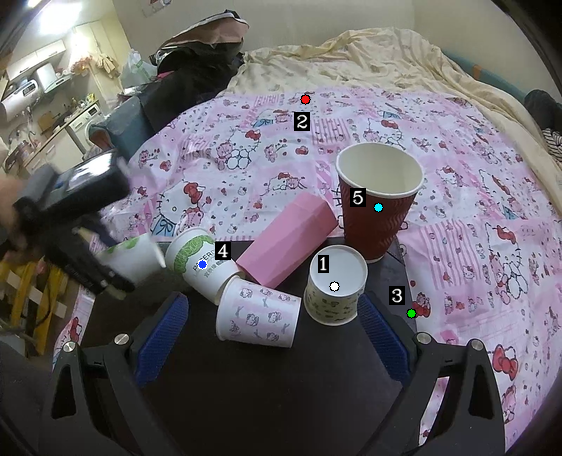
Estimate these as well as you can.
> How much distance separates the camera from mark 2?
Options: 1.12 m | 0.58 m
0.58 m
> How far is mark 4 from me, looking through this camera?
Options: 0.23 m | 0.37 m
0.23 m
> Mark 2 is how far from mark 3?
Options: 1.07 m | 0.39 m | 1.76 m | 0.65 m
0.65 m
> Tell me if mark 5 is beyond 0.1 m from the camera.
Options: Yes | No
Yes
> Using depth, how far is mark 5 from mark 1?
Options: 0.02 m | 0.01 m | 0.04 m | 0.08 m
0.08 m
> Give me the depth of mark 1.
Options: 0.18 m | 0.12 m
0.18 m
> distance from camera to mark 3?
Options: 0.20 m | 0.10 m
0.20 m
